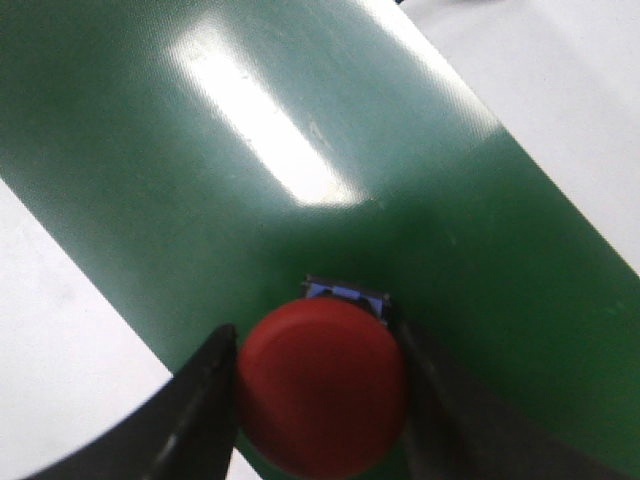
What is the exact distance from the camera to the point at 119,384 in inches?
10.22

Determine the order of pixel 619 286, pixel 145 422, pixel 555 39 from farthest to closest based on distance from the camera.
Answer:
pixel 555 39, pixel 619 286, pixel 145 422

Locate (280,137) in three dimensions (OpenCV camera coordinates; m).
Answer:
(-0.013, -0.033, 0.180)

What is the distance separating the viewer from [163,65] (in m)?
0.18

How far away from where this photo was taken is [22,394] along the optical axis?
26.3 centimetres

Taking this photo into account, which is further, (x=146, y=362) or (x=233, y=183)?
(x=146, y=362)

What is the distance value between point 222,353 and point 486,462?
5.4 cm

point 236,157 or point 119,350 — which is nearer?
point 236,157

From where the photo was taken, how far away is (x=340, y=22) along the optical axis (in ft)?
0.58

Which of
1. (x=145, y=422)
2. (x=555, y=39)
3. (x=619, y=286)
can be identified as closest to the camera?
(x=145, y=422)

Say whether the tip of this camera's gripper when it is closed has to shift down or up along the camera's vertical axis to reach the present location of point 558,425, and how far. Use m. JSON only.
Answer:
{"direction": "down", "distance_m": 0.037}

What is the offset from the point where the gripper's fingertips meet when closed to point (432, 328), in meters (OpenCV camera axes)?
(0.038, 0.004, 0.059)

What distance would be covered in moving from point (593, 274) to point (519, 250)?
26 millimetres

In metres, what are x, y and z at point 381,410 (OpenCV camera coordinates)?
(0.013, 0.037, 0.099)

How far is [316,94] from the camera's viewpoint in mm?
179

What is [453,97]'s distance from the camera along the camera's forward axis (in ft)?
0.57

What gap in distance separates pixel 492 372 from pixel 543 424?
2.5 cm

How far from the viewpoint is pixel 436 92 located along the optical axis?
17.5cm

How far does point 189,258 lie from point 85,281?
0.11m

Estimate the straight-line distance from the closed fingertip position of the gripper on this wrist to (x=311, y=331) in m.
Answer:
0.02

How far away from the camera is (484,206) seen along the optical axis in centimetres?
17.3

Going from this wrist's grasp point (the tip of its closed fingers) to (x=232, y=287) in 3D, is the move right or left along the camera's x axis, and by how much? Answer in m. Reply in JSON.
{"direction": "left", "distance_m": 0.034}

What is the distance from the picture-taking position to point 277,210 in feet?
0.59

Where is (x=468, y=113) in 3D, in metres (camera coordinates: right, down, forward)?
(0.053, -0.040, 0.174)

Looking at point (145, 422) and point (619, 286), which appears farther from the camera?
point (619, 286)

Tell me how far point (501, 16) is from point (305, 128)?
0.13m

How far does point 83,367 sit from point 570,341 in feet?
0.76
